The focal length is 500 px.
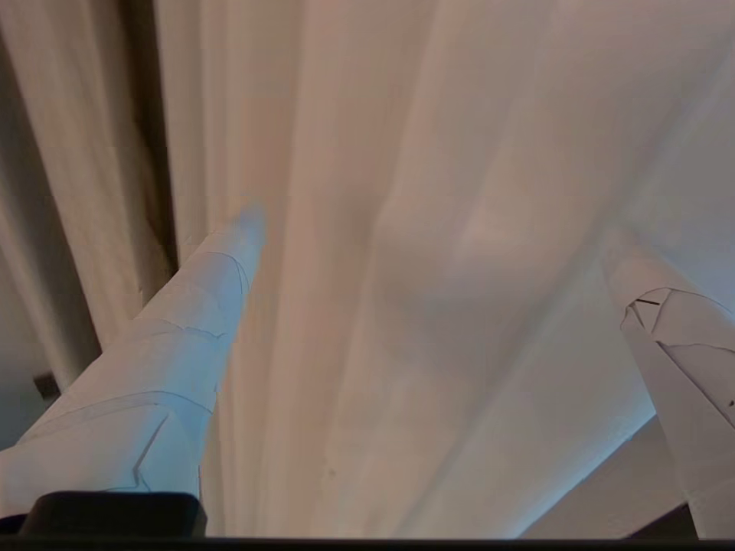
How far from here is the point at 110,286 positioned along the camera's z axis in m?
0.498

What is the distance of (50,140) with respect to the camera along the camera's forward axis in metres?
0.422

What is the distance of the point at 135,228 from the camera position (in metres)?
0.408

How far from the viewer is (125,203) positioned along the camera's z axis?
0.390 metres

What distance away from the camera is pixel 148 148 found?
1.199ft

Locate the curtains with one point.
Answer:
[480,191]

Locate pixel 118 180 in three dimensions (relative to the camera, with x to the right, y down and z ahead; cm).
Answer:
(-18.4, -7.0, 37.7)

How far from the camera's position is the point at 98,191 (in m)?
0.409

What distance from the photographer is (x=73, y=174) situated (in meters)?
0.425

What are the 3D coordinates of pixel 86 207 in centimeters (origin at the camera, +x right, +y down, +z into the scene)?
(-24.3, -5.9, 44.2)

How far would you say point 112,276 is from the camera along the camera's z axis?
478 mm
